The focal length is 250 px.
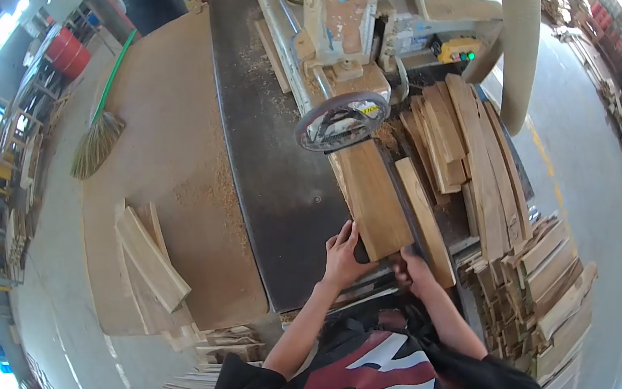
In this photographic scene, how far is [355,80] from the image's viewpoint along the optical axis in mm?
534

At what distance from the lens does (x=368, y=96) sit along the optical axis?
40.0 centimetres

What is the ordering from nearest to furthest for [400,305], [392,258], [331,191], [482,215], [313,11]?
1. [313,11]
2. [482,215]
3. [400,305]
4. [392,258]
5. [331,191]

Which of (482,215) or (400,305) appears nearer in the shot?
(482,215)

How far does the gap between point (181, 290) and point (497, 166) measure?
2.883 feet

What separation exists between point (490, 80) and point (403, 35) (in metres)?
1.989

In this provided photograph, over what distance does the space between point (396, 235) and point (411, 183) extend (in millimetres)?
135

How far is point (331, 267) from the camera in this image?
559 mm

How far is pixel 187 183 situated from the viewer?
719mm

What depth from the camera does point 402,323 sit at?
1.558ft

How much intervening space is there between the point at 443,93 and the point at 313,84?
360 mm

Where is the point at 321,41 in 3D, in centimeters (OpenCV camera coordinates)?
(2.1, -31.1, 43.9)

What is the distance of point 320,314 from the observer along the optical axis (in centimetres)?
50.5

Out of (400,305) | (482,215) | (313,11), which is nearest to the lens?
(313,11)

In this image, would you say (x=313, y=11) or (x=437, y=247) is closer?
(x=313, y=11)

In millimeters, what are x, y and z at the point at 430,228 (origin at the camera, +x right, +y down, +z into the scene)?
(286, 84, 547)

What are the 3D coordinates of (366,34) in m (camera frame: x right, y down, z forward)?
(0.116, -0.336, 0.440)

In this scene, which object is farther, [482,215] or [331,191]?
[331,191]

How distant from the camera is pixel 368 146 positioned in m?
0.642

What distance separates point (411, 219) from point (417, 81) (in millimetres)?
471

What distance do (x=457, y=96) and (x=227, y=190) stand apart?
702 millimetres

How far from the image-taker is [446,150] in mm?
527

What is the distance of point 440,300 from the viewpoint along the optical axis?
1.495ft
